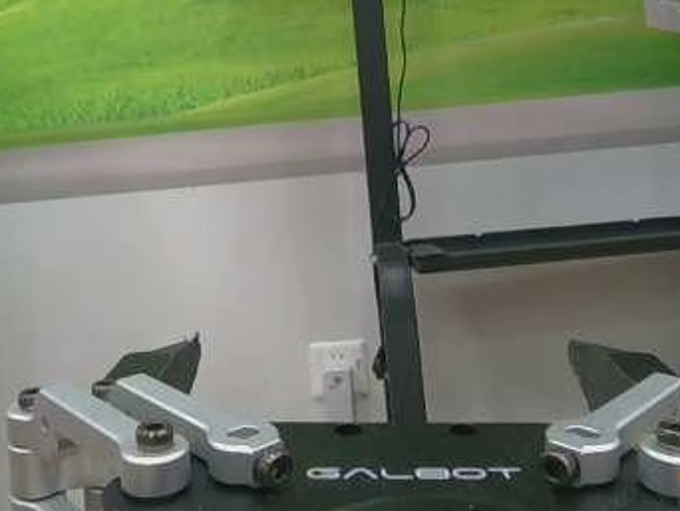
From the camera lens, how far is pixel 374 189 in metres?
1.038

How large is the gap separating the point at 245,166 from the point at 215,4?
249 mm

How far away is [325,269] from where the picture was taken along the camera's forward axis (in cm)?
118.9

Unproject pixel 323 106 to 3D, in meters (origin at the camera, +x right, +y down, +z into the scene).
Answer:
(-0.026, -0.226, 1.162)

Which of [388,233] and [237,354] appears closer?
[388,233]

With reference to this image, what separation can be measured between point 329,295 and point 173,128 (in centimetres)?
34.6

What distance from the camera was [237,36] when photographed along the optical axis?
115.3cm

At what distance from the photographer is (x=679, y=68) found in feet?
3.738

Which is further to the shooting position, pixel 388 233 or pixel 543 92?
pixel 543 92

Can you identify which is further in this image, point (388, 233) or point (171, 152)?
point (171, 152)

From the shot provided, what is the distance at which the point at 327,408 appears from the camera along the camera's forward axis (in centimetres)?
117.6

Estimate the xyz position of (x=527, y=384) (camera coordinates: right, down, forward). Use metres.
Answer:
(0.285, 0.194, 1.202)

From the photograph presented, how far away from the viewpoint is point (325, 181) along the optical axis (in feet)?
3.854

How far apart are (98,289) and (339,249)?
0.373 metres

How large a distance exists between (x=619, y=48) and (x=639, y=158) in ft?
0.550

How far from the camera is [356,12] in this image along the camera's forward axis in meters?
1.013

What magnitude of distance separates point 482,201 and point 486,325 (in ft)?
0.614

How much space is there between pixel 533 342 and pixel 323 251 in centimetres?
34.8

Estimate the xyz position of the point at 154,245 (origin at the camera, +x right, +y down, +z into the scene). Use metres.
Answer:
(-0.283, -0.016, 1.193)

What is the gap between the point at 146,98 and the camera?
1.168m

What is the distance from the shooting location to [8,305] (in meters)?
1.209
